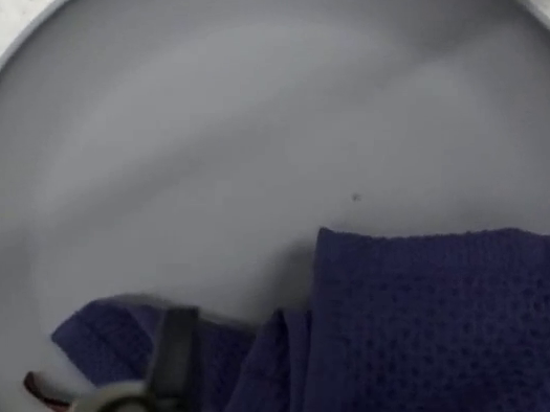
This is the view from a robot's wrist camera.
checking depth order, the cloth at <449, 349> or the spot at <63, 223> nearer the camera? I'd say the cloth at <449, 349>.
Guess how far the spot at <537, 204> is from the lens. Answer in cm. 29.2 cm, roughly.
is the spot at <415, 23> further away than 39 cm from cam no
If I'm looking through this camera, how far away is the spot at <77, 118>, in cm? Depth: 28.2 cm.
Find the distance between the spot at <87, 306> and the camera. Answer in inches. Looks like 11.9 in.
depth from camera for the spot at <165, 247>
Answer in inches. It's roughly 11.7 in from the lens.
